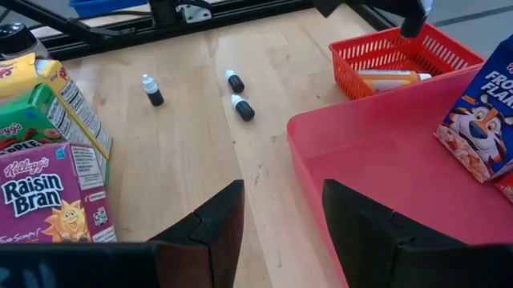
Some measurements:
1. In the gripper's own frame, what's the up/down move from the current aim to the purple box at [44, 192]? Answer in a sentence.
The up/down offset of the purple box at [44, 192] from the tool axis, in the tool frame, is 54 mm down.
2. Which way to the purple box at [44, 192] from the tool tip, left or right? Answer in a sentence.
Compared with the jaws, the purple box at [44, 192] is off to the left.
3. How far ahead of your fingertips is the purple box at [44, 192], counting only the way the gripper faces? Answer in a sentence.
The approach depth from the fingertips to the purple box at [44, 192] is about 87 mm.
